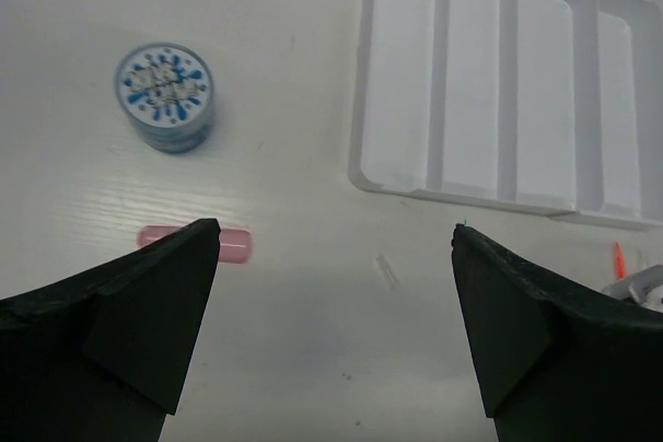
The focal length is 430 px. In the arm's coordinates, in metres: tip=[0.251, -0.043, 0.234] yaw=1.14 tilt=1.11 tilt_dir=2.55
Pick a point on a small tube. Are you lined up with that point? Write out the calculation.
Small tube: at (236, 242)
Spot straight below the gripper: (261, 254)
Gap right in the image ≈ -0.021 m
Gap up in the image ≈ 0.009 m
Image right, in the arm's axes = (cos(yaw), sin(yaw)) = (cos(1.14), sin(1.14)) = (0.418, 0.909)
Image up, in the arm's axes = (-sin(yaw), cos(yaw)) = (-0.909, 0.418)
Move = gap right × image right + gap up × image up = -0.021 × (0.418, 0.909) + 0.009 × (-0.909, 0.418) = (-0.017, -0.015) m
New position = tip + move = (0.251, -0.043) + (-0.017, -0.015) = (0.234, -0.058) m
Distance to move = √((-0.017)² + (-0.015)²) = 0.023 m
Lined up (within 0.02 m)? 0.023 ≥ 0.02, so no
